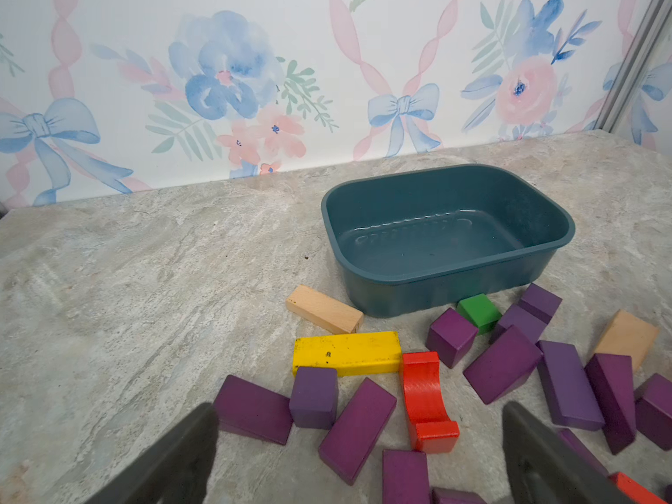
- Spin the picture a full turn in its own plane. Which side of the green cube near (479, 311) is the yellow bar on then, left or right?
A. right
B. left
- B
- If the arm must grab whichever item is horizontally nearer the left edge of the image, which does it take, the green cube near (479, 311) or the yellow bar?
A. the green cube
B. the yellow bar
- B
